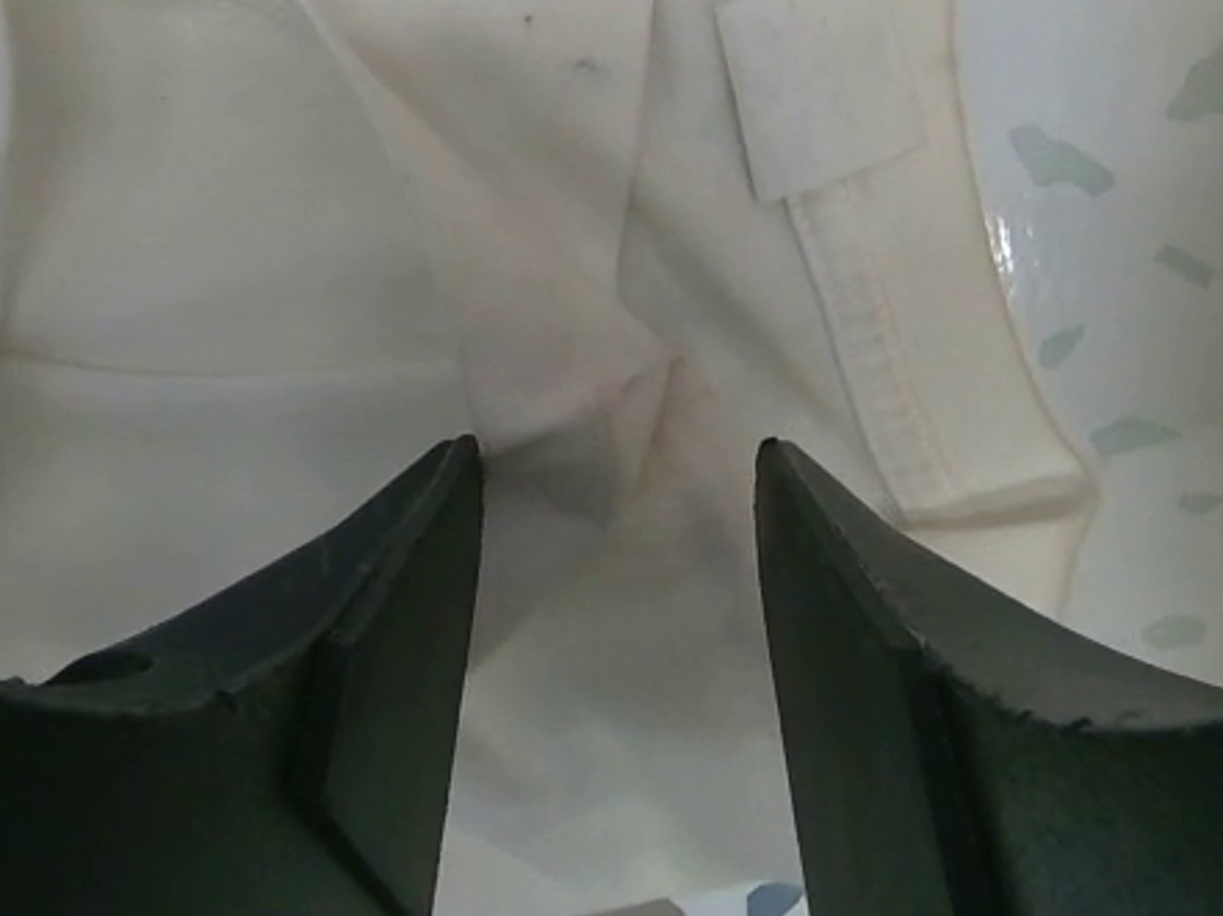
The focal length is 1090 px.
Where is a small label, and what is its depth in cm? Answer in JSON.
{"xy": [814, 56], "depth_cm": 16.2}
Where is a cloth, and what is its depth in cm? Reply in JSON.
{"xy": [231, 120], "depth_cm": 15.4}
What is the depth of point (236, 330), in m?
0.161
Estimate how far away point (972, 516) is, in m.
0.189
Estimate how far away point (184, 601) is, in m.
0.171
